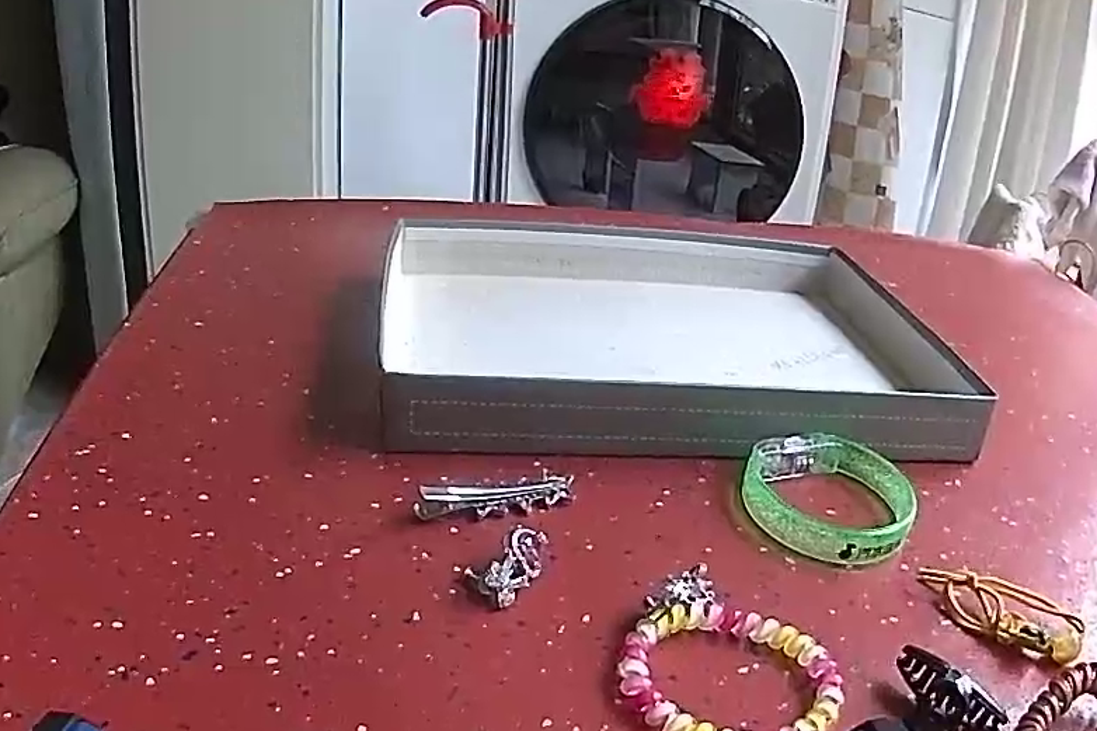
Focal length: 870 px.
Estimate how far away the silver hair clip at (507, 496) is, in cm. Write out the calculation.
Real size ≈ 6.2 cm
Edge pixels: (415, 504), (571, 491)
Size in pixels = √((571 - 415)² + (504 - 491)²) = 157 px
Distance = focal length × real size / size in pixels = 870 × 6.2 / 157 = 34.4 cm
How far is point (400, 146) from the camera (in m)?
1.410
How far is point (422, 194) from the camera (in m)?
1.459
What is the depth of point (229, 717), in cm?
24.1
